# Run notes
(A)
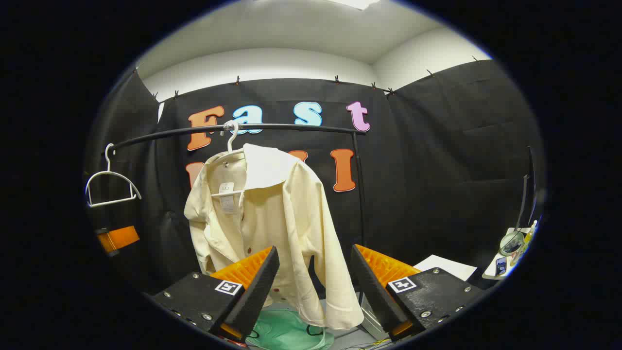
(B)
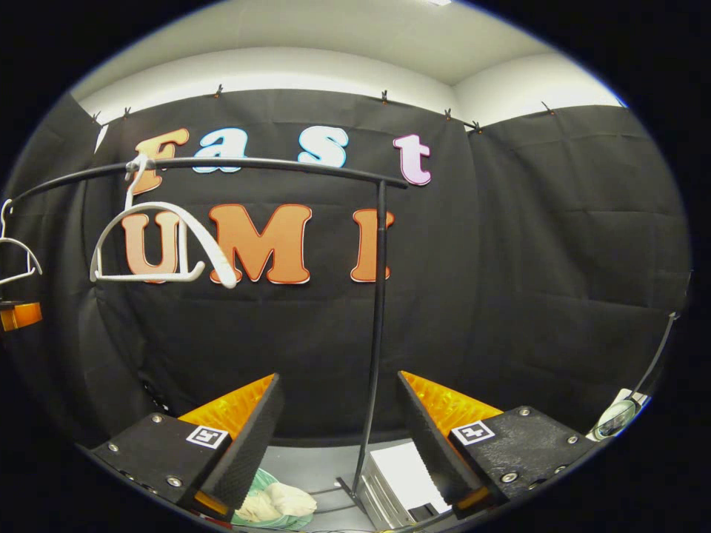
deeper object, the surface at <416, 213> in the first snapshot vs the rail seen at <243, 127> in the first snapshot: The surface at <416, 213> in the first snapshot
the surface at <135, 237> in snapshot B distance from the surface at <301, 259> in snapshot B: 738 mm
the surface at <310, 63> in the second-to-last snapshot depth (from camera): 1116 mm
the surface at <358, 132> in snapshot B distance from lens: 855 mm
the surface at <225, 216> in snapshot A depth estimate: 363 mm
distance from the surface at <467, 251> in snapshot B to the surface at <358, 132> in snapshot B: 795 mm
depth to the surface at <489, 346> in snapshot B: 979 mm
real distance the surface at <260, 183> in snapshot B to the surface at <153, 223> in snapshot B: 490 mm
